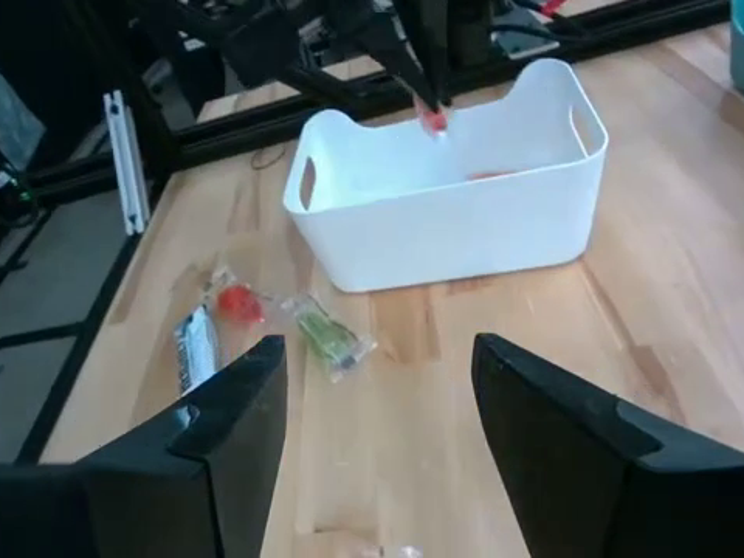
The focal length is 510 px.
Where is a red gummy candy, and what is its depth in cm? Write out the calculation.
Location: (241, 307)
Edges: (217, 303), (261, 303)
Span in pixels = 261 − 217 = 44 px
Actual span ≈ 3.5 cm
Distance from the camera = focal length × actual span ÷ span in pixels = 510 × 3.5 ÷ 44 = 40.6 cm
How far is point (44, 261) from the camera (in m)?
2.402
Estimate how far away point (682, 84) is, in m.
0.427
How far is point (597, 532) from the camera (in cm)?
6.6
